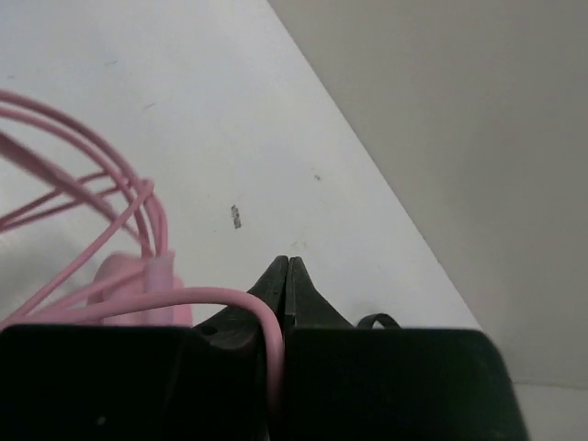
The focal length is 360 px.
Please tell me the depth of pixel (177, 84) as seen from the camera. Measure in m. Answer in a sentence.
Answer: Relative to the camera, pixel (177, 84) sits at a depth of 0.48 m.
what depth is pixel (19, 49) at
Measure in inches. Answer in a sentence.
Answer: The estimated depth of pixel (19, 49) from the camera is 15 in.
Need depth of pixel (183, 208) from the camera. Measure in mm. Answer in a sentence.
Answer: The distance from the camera to pixel (183, 208) is 435 mm.
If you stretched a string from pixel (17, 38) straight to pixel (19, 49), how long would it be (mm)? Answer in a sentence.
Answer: Measured in 3D, the distance from pixel (17, 38) to pixel (19, 49) is 13 mm.
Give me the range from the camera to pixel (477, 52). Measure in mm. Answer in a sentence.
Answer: Pixel (477, 52) sits 476 mm from the camera.
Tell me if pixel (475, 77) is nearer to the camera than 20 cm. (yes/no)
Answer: No
